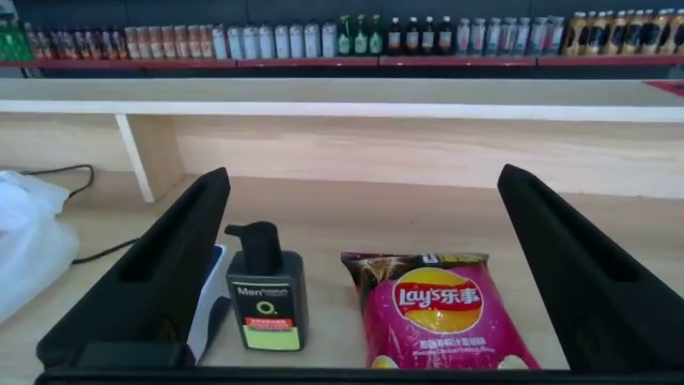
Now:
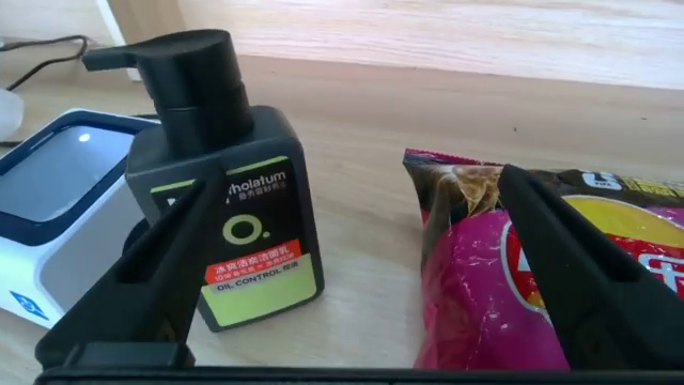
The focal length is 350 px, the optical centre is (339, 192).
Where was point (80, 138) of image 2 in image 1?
hidden
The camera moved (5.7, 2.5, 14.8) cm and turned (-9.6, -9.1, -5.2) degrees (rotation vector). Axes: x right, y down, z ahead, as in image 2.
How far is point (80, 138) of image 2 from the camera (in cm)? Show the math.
In image 1: hidden, so can't triangulate
Estimated depth ≈ 19.6 cm
